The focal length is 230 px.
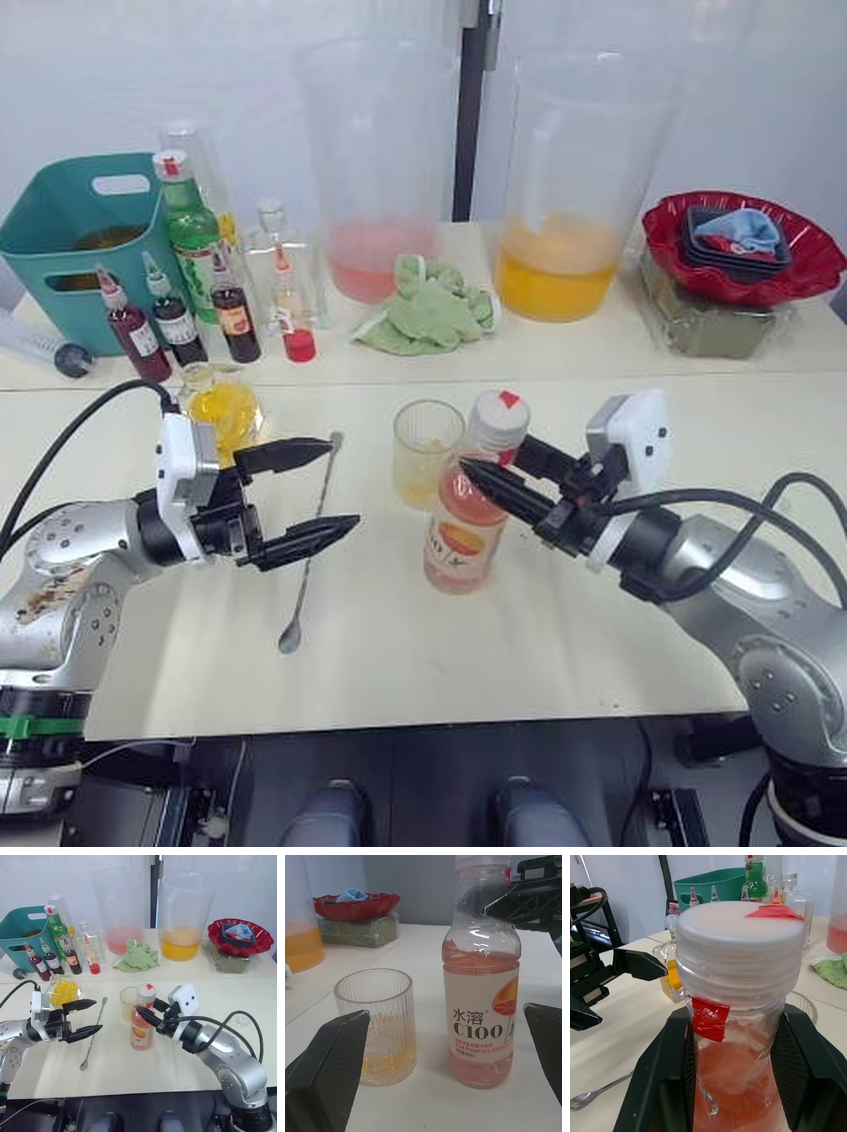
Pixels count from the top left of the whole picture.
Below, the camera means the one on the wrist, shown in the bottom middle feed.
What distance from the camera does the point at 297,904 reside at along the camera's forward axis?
16.65 inches

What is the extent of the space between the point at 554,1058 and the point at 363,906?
0.531 metres

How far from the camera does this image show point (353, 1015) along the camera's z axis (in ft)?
0.293

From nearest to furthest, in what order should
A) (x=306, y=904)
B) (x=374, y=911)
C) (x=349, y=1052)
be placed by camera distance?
(x=349, y=1052), (x=306, y=904), (x=374, y=911)

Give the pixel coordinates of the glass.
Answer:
(376,1028)

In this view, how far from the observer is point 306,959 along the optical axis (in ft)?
1.538

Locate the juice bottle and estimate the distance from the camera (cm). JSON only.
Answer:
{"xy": [481, 1010], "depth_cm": 17.9}

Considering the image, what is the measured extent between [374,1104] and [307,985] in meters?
0.294

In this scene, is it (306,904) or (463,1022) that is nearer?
(463,1022)

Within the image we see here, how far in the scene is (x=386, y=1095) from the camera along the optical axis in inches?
8.25

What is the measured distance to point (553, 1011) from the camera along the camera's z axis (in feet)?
0.266

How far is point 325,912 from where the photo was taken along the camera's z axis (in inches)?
21.62

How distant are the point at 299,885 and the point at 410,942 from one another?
29.0 centimetres

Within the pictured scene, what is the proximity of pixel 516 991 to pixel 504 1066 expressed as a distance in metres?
0.074

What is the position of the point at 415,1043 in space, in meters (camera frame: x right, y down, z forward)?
(-0.008, 0.050, 0.231)

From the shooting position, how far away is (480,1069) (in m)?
0.207

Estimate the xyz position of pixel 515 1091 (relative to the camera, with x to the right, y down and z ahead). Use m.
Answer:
(0.083, 0.088, 0.204)

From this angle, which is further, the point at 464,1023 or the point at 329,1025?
the point at 464,1023

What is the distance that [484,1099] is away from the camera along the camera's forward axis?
198 mm
